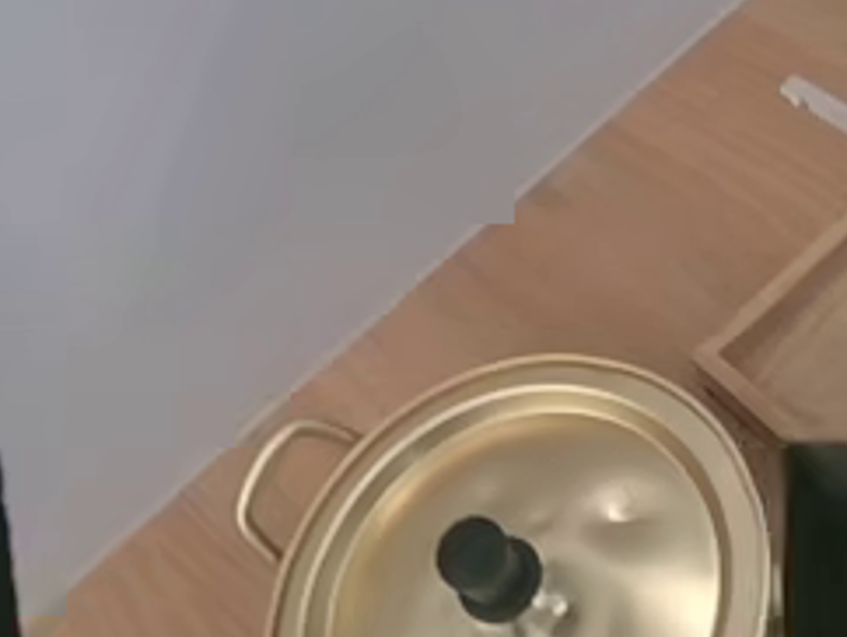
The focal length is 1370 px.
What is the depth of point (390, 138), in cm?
57.6
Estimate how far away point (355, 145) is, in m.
0.567
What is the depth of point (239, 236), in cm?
55.5
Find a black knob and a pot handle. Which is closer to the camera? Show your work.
Black knob: pixel (488, 568), depth ~ 40.1 cm
Pot handle: pixel (299, 428), depth ~ 57.1 cm
Compare the depths: 40.1 < 57.1
Closer to the camera: black knob
